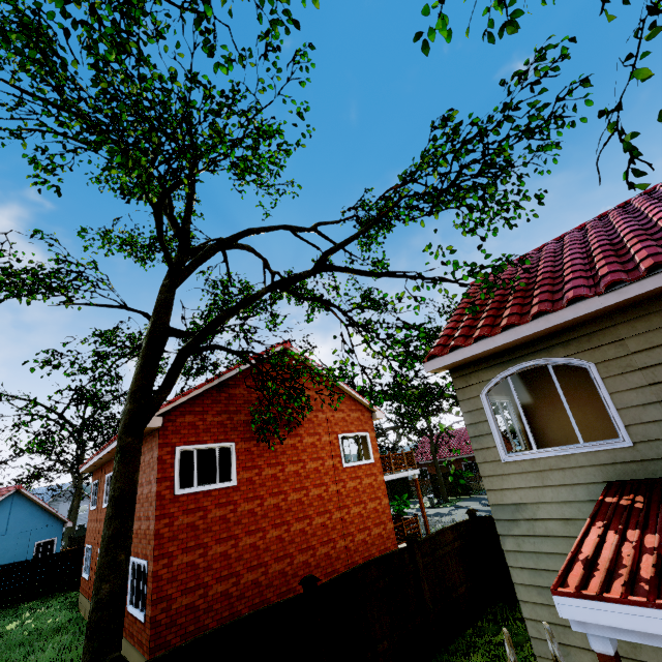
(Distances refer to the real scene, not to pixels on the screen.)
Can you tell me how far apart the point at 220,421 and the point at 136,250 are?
826 cm

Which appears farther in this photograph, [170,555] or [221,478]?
[221,478]

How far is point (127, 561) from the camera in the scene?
7.02 m

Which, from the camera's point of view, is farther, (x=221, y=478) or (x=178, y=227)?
(x=221, y=478)

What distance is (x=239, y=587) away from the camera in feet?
33.5

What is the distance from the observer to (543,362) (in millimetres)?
6004

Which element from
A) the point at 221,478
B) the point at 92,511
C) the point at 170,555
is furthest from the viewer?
the point at 92,511

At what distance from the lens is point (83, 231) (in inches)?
578

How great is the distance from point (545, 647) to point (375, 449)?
1090 cm

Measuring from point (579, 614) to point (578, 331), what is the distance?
4.35 m

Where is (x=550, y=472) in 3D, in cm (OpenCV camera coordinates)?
(379, 243, 570)

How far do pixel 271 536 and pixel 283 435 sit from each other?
3321 mm

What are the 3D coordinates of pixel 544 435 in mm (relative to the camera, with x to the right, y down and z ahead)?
(5435, 2671, 8422)

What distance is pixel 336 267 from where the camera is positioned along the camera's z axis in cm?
779

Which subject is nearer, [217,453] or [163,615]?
[163,615]

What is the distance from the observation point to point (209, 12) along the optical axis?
239 inches

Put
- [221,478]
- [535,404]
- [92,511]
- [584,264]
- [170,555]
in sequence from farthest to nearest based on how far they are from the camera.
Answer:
[92,511], [221,478], [170,555], [535,404], [584,264]

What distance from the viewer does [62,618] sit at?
15.2 m

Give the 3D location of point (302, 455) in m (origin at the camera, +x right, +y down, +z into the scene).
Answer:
(-1.16, 5.06, 13.45)

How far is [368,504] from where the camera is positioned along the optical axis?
14633 mm

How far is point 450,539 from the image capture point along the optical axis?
9.72 meters

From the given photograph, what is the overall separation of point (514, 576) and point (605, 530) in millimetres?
3069

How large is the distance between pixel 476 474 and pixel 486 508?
10557mm
